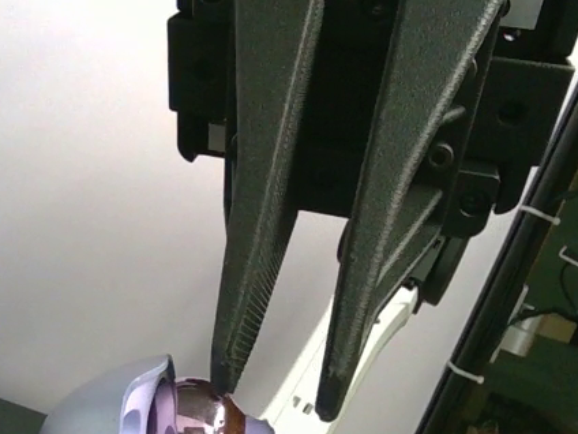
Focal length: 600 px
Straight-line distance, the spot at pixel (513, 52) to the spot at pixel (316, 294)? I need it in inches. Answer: Approx. 22.5 in.
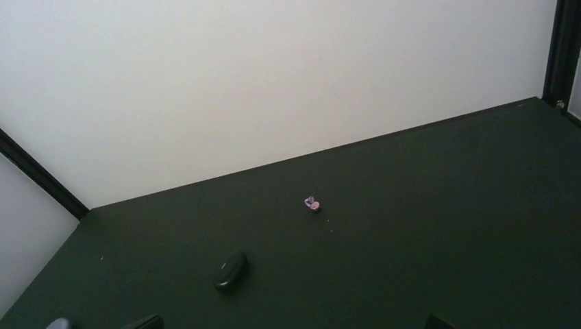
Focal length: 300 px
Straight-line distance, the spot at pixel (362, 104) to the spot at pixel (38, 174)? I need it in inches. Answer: Approx. 33.3 in.
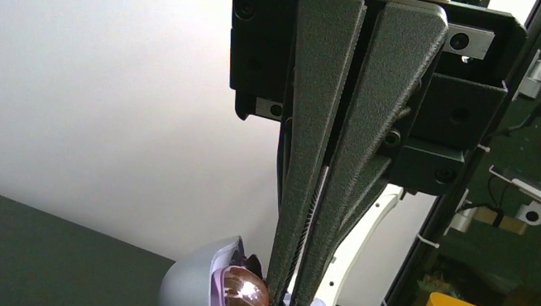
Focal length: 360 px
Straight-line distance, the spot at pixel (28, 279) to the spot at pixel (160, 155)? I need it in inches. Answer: Approx. 11.2 in.
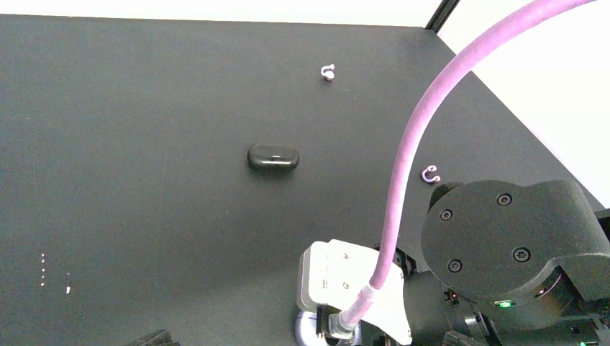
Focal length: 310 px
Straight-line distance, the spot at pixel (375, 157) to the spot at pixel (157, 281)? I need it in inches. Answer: Approx. 13.0 in.
